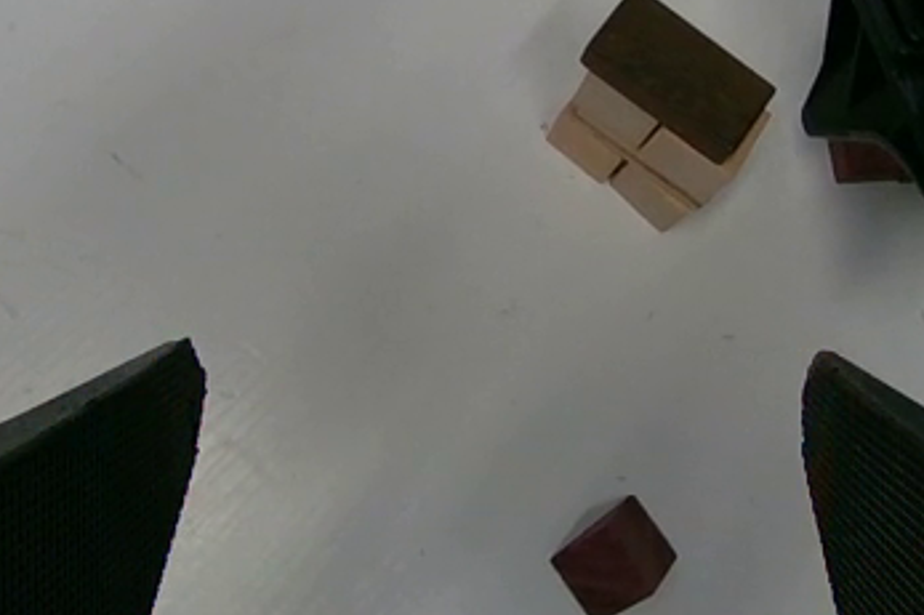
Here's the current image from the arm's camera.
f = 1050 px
Should the jaws be shifted right to match up with the wood block tower?
Options: Yes | No
Yes
Does the single dark cube appear on the left or right relative to the tool tip?
Options: right | left
right
What's the remaining forward stroke to the single dark cube?
Options: 73 millimetres | 46 millimetres
73 millimetres
How far forward, along the gripper's axis, is the wood block tower from the tips of the jaws?
Options: 47 millimetres | 176 millimetres | 91 millimetres
176 millimetres
